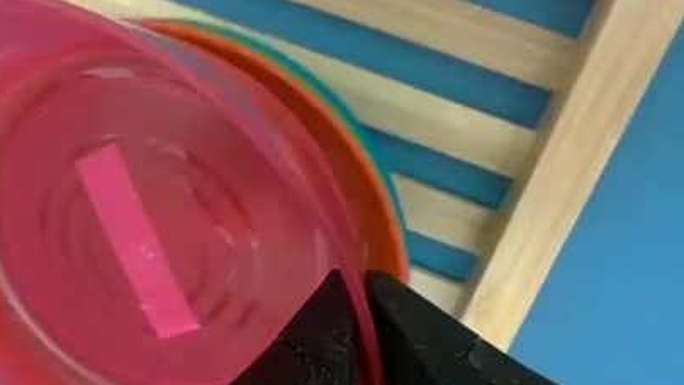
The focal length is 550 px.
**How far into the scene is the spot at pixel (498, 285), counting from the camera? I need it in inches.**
6.3 in, roughly.

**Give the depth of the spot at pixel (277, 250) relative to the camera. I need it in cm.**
Looks like 12.4 cm.

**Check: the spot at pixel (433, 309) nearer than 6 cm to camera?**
No

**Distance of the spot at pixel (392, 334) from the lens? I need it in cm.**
Roughly 8.1 cm from the viewpoint.

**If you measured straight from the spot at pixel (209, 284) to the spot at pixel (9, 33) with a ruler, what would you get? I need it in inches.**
About 2.7 in, straight-line.

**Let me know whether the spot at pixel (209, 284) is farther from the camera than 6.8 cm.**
Yes

